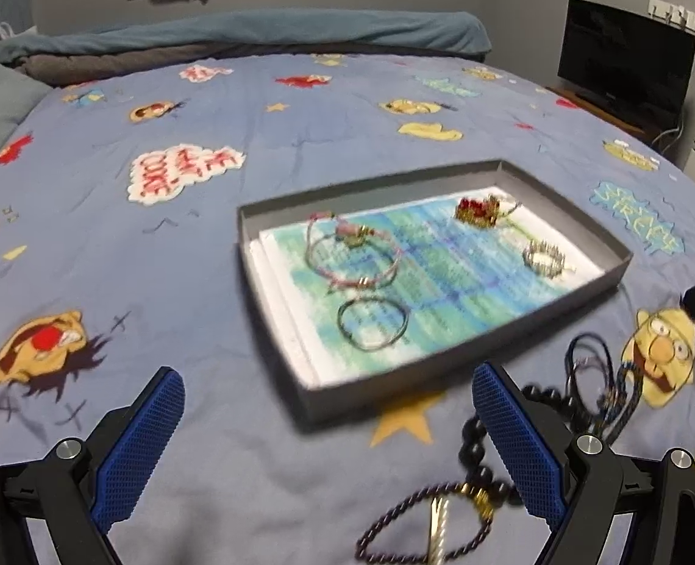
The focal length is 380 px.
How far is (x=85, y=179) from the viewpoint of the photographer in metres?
0.389

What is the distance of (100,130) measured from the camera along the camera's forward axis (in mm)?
521

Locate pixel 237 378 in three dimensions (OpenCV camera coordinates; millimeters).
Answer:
(-65, 58, 212)

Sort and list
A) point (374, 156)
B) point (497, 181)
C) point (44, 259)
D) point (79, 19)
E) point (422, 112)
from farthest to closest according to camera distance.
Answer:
point (79, 19) → point (422, 112) → point (374, 156) → point (497, 181) → point (44, 259)

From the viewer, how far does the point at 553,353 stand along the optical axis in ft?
0.759

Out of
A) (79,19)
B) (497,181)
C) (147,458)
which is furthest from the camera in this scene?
(79,19)

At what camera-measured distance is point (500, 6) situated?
179.4cm

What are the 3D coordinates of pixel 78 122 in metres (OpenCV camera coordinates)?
(-0.527, -0.310, 0.550)

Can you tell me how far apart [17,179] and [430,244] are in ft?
1.854

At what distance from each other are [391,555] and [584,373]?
0.175 m

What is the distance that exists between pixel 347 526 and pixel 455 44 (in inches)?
56.26

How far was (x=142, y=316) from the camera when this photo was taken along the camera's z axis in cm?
24.7

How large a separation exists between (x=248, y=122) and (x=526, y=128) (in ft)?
1.630

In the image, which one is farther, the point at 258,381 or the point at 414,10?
the point at 414,10

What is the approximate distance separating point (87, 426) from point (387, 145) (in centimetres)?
46.0

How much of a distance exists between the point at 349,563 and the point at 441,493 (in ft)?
0.204

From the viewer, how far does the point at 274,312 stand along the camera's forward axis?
0.253m

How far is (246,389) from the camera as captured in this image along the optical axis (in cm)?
20.7

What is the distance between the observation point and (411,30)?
108.2 cm

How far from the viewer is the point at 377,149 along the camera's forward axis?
46.9 centimetres

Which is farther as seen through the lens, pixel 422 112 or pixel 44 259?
pixel 422 112

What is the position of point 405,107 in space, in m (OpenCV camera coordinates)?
(0.108, -0.319, 0.630)

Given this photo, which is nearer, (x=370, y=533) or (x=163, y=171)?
(x=370, y=533)
